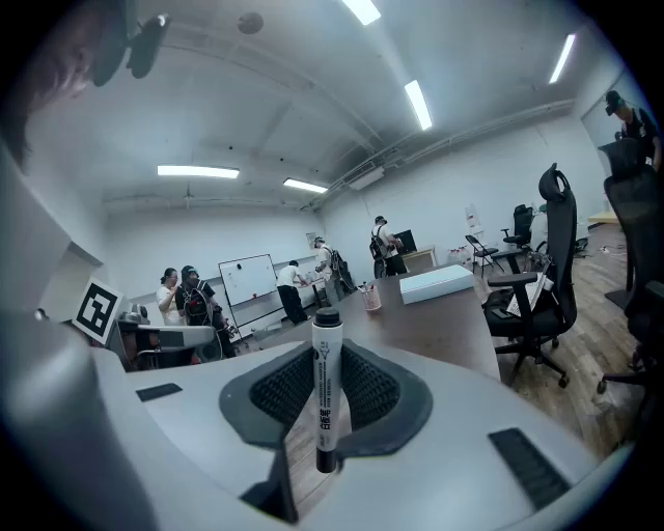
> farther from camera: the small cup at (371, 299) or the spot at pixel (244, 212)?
the spot at pixel (244, 212)
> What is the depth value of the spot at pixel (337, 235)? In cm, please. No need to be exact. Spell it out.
five hundred seventeen centimetres
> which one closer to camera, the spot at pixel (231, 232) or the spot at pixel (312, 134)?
the spot at pixel (312, 134)
